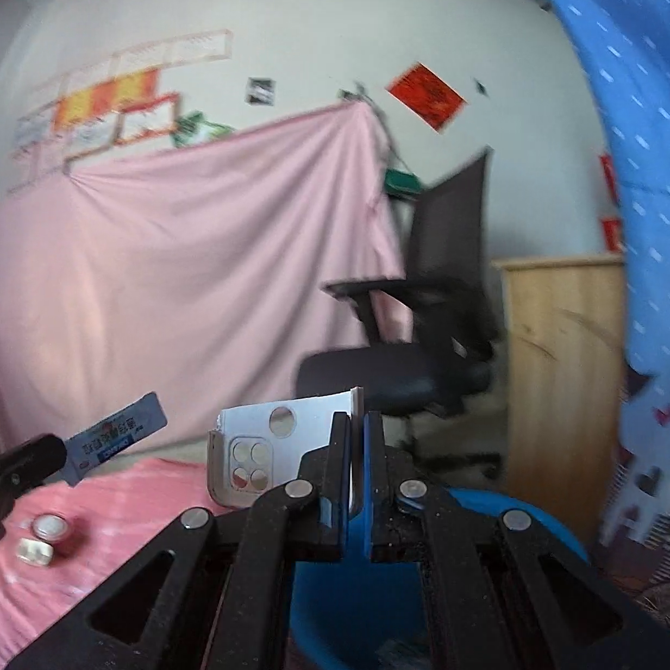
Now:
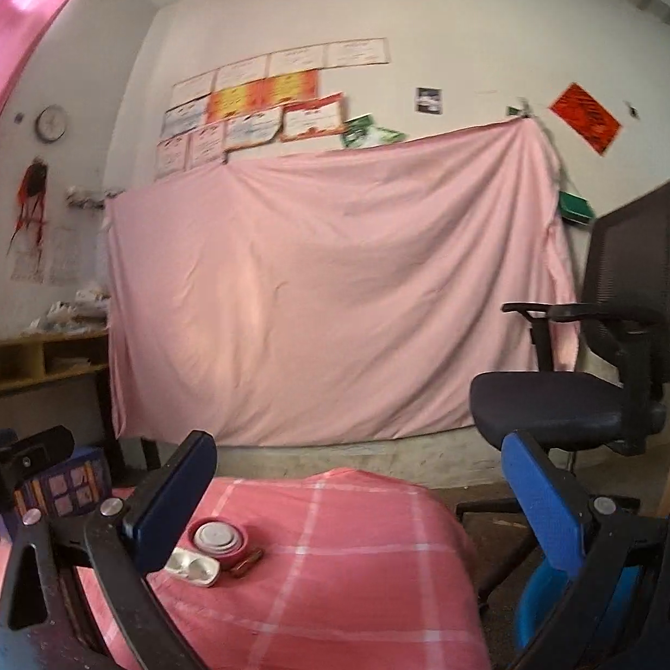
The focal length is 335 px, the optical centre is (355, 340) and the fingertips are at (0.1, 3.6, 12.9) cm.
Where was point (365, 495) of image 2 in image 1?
[164, 480]
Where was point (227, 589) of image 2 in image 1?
[57, 566]
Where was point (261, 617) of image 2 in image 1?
[77, 583]
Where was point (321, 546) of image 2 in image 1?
[124, 526]
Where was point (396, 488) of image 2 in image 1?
[190, 471]
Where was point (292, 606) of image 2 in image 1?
[97, 573]
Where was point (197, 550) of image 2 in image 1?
[38, 539]
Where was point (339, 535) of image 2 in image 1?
[137, 515]
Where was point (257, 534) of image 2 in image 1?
[80, 522]
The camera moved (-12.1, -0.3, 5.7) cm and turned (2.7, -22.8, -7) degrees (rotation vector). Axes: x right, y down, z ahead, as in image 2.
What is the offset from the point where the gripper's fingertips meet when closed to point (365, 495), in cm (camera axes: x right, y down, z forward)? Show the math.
Match in image 1: (164, 480)
Lens distortion: too large to triangulate
Depth ~ 33.3 cm
Right of the camera ~ 1.1 cm
Down from the camera ~ 16.8 cm
Offset = (right, down, depth) - fingertips = (1.1, 16.8, 33.3) - (0.1, 3.6, 12.9) = (1.0, 13.2, 20.4) cm
Would the fingertips close on that exact spot? no
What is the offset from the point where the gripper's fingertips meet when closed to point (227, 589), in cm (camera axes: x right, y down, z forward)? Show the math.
Match in image 1: (57, 566)
Lens distortion: too large to triangulate
Depth ~ 19.1 cm
Right of the camera ~ -10.0 cm
Down from the camera ~ 19.3 cm
Offset = (right, down, depth) - fingertips = (-10.0, 19.3, 19.1) - (0.1, 3.6, 12.9) = (-10.1, 15.7, 6.2) cm
Would the fingertips close on that exact spot? no
